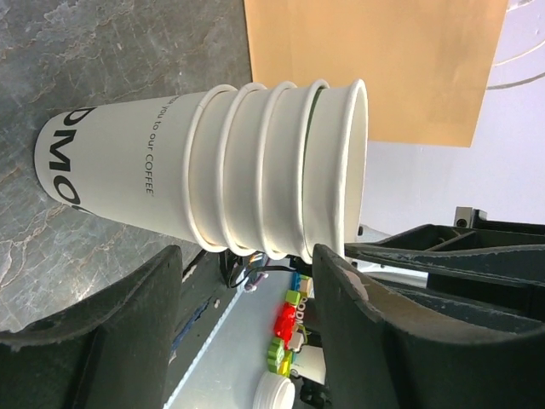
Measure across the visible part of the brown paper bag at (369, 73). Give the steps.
Actual span ≈ 26.7 cm
Edge pixels: (252, 73), (488, 73)
Span in the image = 488 − 252 = 236 px
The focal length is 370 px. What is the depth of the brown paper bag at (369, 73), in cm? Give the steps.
Distance from the camera = focal length × actual span / span in the image = 370 × 26.7 / 236 = 41.9 cm
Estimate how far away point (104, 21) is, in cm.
24.6
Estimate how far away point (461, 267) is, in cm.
15.4
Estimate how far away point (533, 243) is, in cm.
17.1
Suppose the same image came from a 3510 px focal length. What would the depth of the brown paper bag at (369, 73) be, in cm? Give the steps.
Distance from the camera = focal length × actual span / span in the image = 3510 × 26.7 / 236 = 397.1 cm
